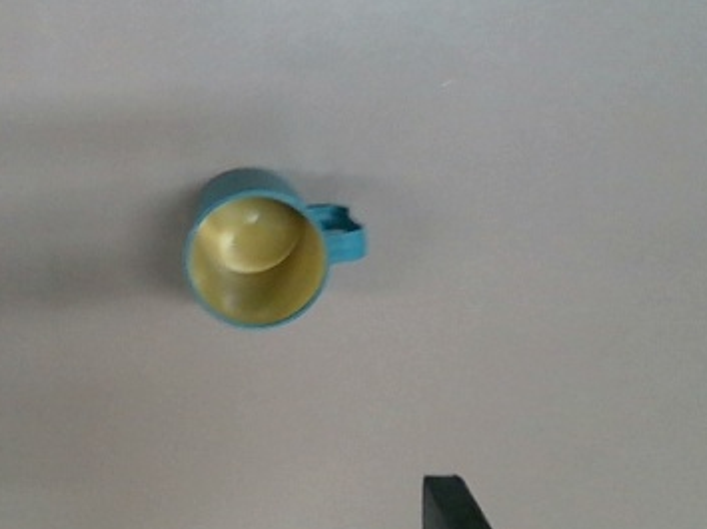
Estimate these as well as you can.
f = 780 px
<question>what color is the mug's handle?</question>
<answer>The handle is blue.</answer>
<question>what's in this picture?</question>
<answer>A blue mug with a yellow inside sits on a plain grayish surface, with a dark gripper tip showing at the bottom edge.</answer>
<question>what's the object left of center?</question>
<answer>It's a mug with a handle.</answer>
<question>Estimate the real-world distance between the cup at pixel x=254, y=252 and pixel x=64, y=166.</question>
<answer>13.8 cm</answer>
